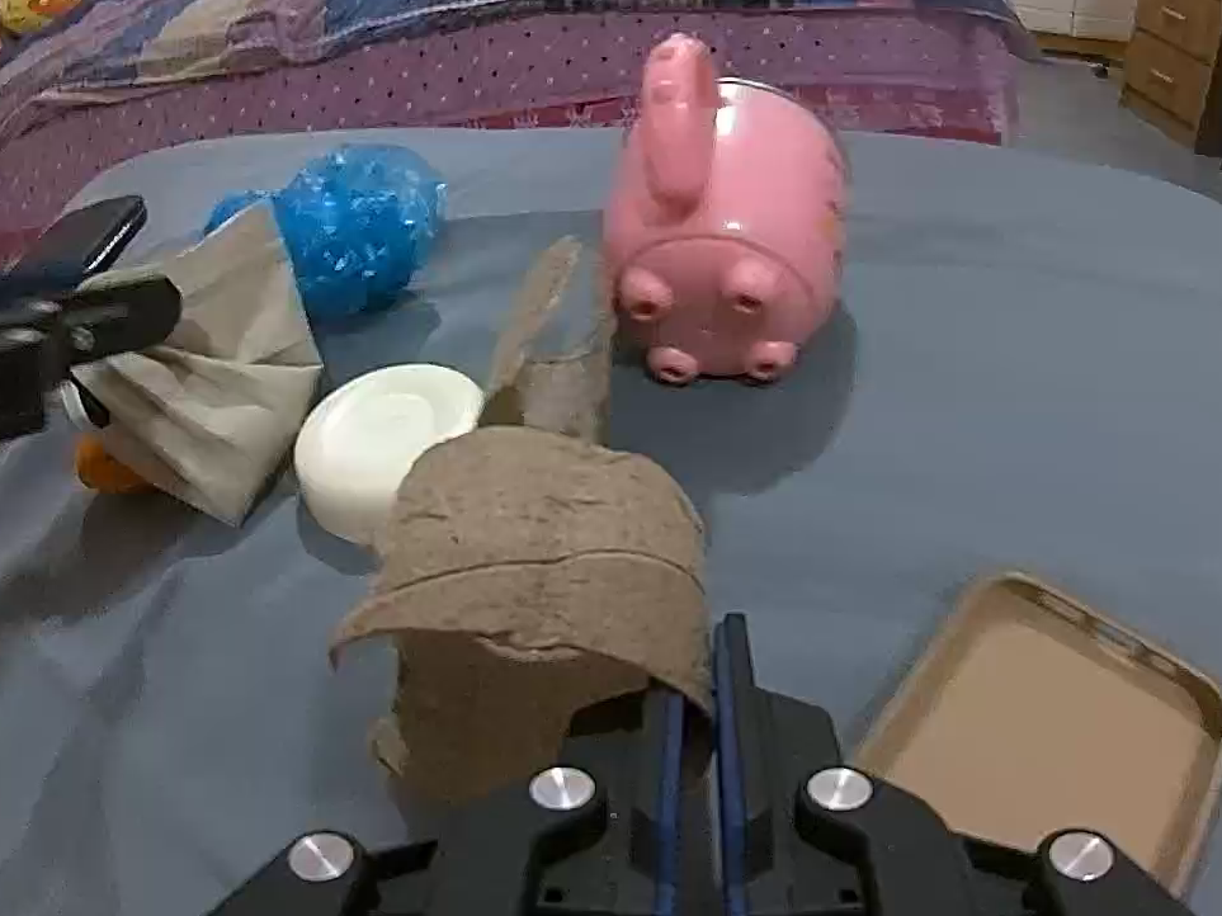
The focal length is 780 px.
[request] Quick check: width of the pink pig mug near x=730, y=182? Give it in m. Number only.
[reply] 0.070
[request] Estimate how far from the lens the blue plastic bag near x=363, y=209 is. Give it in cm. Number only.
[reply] 23.4
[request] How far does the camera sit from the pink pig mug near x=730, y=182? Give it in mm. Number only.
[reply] 201
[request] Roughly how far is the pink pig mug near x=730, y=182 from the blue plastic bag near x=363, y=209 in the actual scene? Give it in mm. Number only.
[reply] 123
